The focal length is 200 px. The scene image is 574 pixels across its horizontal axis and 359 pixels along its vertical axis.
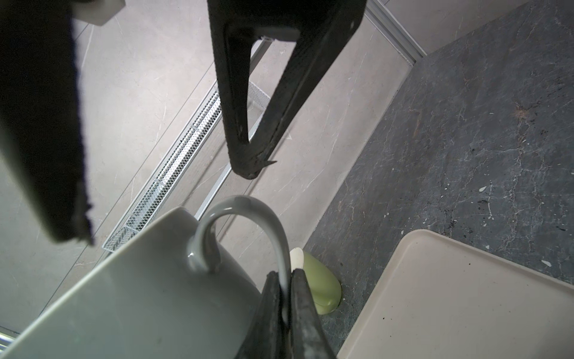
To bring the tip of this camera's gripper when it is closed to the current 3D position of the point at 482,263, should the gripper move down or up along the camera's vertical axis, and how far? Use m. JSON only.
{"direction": "down", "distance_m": 0.048}

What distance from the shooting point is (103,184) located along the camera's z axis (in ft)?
1.625

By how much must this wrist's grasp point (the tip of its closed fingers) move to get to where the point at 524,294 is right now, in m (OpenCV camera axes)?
(0.226, 0.060, 0.096)

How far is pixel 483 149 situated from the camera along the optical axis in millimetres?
302

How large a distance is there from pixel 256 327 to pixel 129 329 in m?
0.039

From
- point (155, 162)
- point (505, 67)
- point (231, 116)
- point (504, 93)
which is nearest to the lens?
point (231, 116)

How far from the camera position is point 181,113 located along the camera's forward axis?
0.525 metres

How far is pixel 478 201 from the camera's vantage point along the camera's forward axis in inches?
10.60

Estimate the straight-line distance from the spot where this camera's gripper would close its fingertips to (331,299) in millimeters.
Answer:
319

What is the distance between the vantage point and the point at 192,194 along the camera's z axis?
546mm

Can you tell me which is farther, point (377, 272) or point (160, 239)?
point (377, 272)

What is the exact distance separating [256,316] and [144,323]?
0.117ft

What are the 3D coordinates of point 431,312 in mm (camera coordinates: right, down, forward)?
(175, 161, 243)

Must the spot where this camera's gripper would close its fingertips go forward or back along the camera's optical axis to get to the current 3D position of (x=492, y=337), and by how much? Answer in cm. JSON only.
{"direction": "forward", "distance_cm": 9.9}

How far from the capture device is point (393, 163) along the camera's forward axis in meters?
0.457

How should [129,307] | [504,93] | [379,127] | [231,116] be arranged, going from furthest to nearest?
[379,127] → [504,93] → [231,116] → [129,307]

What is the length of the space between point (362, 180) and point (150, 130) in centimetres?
55.8

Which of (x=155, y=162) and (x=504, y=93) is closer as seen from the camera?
(x=504, y=93)

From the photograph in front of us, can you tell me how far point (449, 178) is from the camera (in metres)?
0.322

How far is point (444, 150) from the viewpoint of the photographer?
360 mm

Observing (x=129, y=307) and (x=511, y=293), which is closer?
(x=129, y=307)

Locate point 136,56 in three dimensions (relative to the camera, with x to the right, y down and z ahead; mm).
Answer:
(-373, -262, 495)

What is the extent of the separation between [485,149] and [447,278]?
0.623 feet

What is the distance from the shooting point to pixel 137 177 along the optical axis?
510mm

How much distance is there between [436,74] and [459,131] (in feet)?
0.761

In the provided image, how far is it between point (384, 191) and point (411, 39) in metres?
0.510

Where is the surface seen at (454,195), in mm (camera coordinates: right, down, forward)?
(251, 36, 300)
